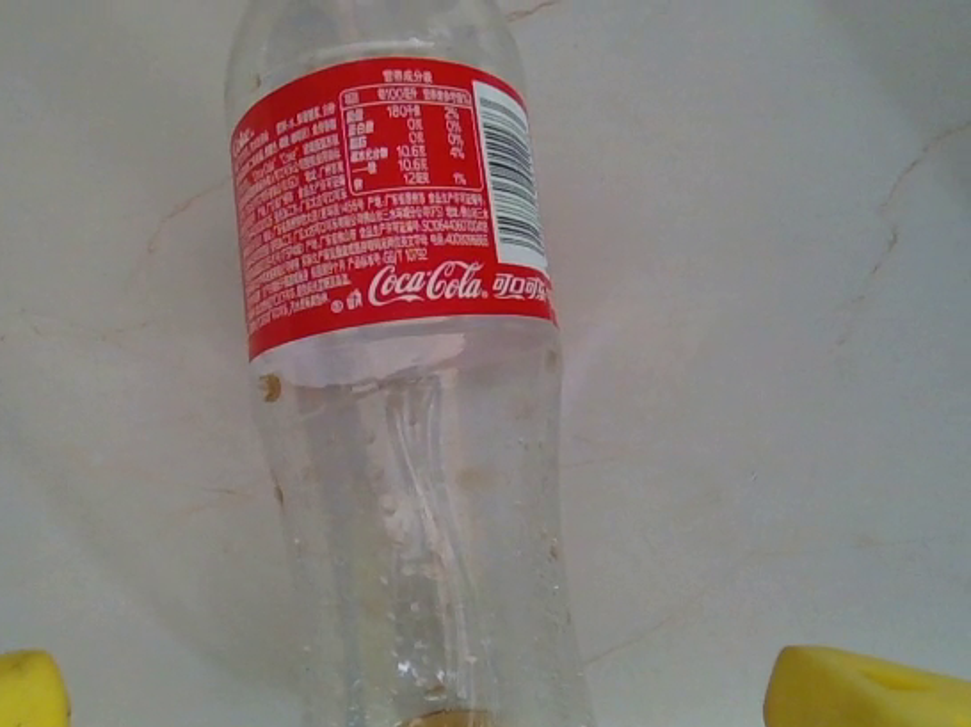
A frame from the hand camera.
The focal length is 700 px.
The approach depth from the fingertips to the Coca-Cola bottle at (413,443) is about 4.6 centimeters.
